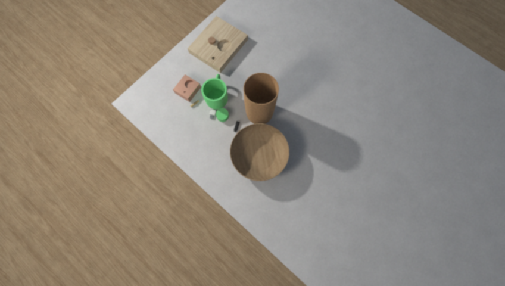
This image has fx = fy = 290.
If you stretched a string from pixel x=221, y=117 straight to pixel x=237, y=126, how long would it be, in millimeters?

58 mm

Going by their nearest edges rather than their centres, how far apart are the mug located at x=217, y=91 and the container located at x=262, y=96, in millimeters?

63 mm

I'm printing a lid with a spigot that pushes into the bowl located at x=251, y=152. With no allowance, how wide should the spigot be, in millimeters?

171 mm

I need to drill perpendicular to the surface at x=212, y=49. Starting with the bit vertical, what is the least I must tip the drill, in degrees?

0°

